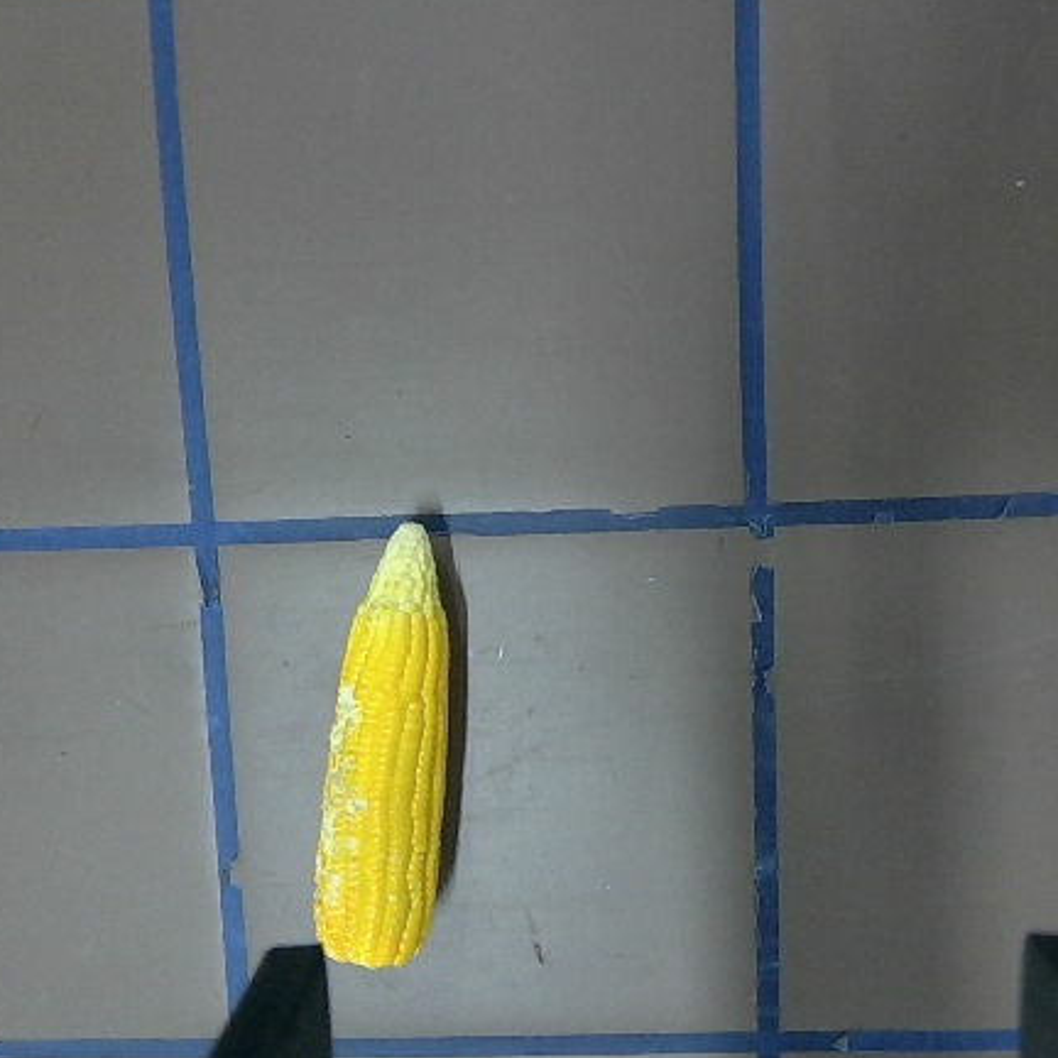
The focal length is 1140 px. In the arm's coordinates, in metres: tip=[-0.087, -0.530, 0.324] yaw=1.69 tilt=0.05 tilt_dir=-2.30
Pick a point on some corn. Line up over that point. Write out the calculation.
Corn: at (378, 860)
Spot straight below the gripper: (636, 633)
Gap right in the picture ≈ -0.106 m
Gap up in the picture ≈ -0.085 m
Picture right, in the arm's axes = (cos(yaw), sin(yaw)) = (cos(1.69), sin(1.69)) = (-0.119, 0.993)
Picture up, in the arm's axes = (-sin(yaw), cos(yaw)) = (-0.993, -0.119)
Move = gap right × picture right + gap up × picture up = -0.106 × (-0.119, 0.993) + (-0.085) × (-0.993, -0.119) = (0.097, -0.095) m
Goal = tip + move = (-0.087, -0.530) + (0.097, -0.095) = (0.010, -0.625) m
Distance to move = √(0.097² + (-0.095)²) = 0.136 m
Lined up already (within 0.02 m)? 0.136 ≥ 0.02, so no
